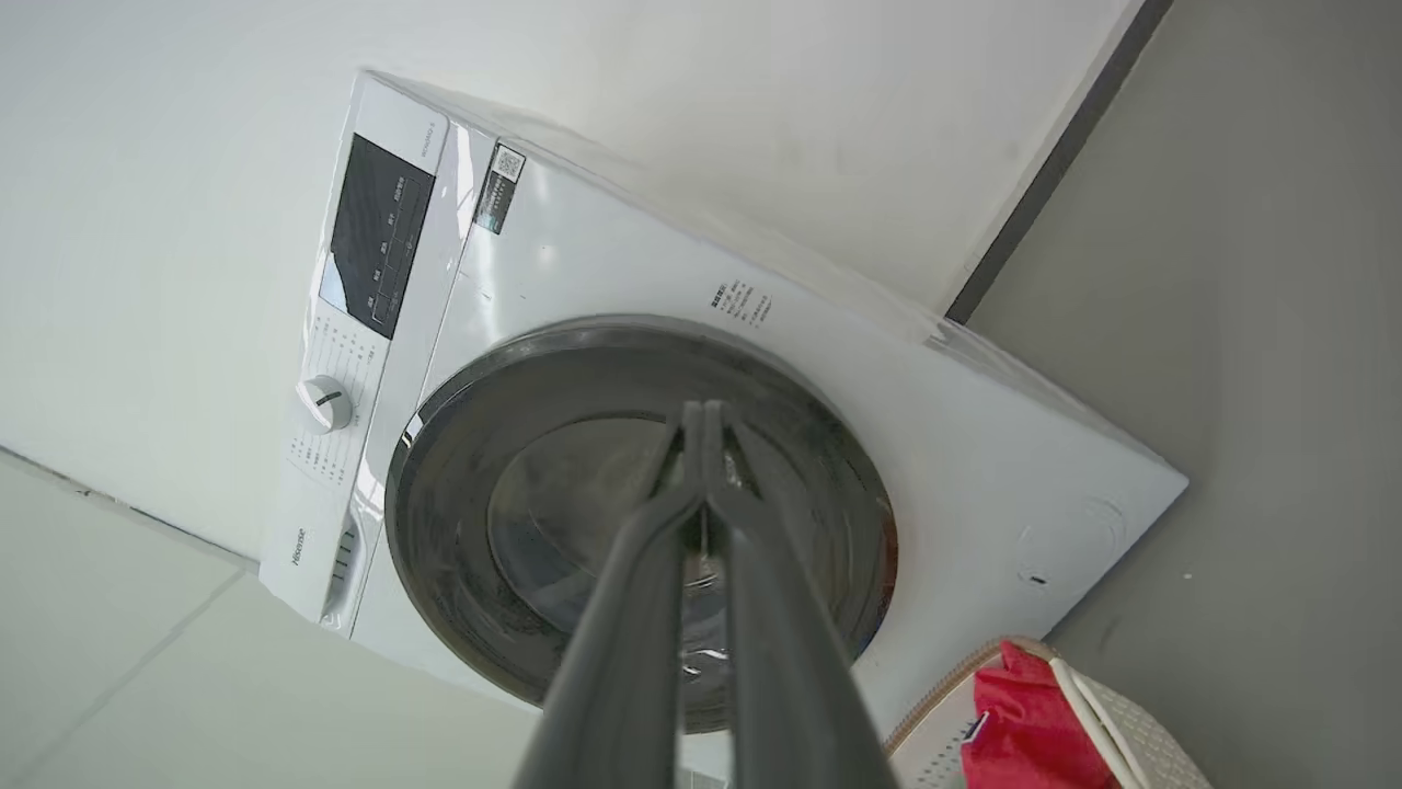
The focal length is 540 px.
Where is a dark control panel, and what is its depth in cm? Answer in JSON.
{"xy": [377, 236], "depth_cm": 45.7}
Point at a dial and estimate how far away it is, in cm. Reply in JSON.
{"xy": [326, 403], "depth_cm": 50.6}
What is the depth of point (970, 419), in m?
0.482
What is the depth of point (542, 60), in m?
0.928
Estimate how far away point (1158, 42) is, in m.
0.840
